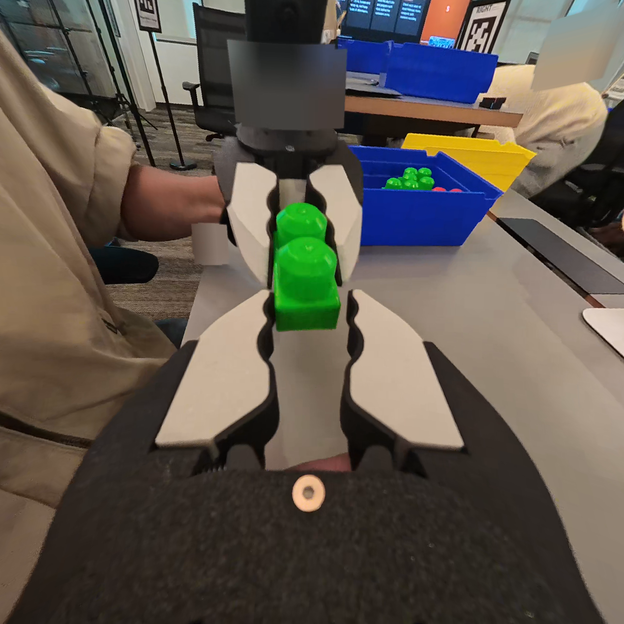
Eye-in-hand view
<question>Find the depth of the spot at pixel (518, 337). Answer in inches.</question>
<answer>13 inches</answer>
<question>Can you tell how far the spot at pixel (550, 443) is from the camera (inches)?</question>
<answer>10 inches</answer>
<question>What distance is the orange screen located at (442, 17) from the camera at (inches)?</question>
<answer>112 inches</answer>
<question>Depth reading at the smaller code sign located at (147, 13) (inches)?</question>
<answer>73 inches</answer>
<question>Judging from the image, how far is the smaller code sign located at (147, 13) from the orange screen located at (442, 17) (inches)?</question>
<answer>117 inches</answer>
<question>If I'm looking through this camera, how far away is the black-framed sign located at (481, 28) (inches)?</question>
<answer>53 inches</answer>
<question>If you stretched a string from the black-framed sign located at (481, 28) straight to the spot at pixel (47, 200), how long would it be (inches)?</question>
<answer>82 inches</answer>
